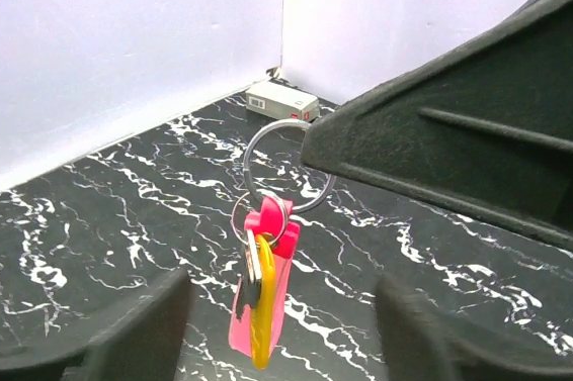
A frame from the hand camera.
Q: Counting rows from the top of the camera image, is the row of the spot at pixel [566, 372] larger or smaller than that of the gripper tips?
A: larger
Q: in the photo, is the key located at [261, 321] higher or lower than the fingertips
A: lower
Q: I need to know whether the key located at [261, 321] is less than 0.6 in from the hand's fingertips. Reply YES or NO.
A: NO
